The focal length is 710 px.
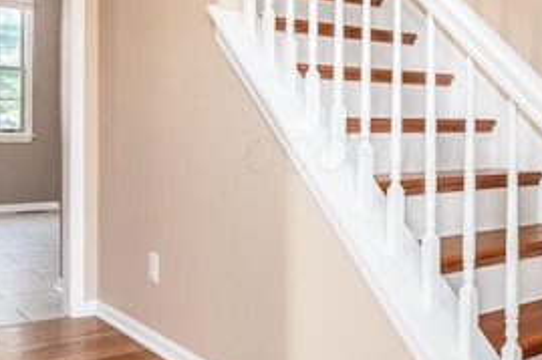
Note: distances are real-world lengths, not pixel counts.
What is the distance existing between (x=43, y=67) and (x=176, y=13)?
569 cm

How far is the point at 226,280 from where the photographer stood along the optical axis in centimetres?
247

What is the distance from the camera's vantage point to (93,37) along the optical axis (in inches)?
139

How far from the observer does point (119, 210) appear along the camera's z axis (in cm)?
335

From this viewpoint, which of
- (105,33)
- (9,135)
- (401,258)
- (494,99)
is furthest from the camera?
(9,135)

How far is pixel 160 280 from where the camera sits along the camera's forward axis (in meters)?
2.97

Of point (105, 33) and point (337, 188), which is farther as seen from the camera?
point (105, 33)

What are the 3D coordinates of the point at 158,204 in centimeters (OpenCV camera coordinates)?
(-44, 9, 298)

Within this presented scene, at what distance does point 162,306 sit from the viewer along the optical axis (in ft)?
9.70

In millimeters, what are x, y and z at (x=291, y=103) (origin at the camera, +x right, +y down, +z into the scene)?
(65, -234, 2175)

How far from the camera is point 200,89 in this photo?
104 inches

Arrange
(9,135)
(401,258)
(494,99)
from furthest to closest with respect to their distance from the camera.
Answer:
(9,135), (494,99), (401,258)

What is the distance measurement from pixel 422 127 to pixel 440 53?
2.10 feet

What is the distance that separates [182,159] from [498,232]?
3.97 ft

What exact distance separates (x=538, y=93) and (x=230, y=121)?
120cm

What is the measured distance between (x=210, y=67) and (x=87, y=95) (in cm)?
116

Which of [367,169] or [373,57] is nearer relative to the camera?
[367,169]

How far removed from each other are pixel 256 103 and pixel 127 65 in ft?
3.80

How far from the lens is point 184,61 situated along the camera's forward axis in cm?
275

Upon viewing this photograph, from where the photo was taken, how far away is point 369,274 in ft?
5.92

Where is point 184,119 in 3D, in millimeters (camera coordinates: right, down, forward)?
(-317, -230, 2753)

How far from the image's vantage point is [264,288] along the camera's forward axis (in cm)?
227

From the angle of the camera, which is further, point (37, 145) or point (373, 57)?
point (37, 145)
